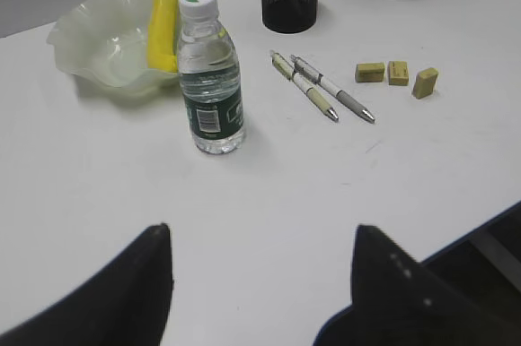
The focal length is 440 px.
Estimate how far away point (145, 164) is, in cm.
46.7
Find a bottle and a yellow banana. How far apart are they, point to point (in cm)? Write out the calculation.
Bottle: pixel (207, 62), depth ~ 38.7 cm
Yellow banana: pixel (162, 57), depth ~ 52.2 cm
Gap across the image ~ 7.3 cm
Depth gap = 52.2 - 38.7 = 13.5 cm
Straight-line distance = sqrt(gap across the image**2 + depth gap**2) = sqrt(7.3**2 + 13.5**2) = 15.3 cm
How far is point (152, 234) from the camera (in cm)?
10.9
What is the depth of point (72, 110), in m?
0.53
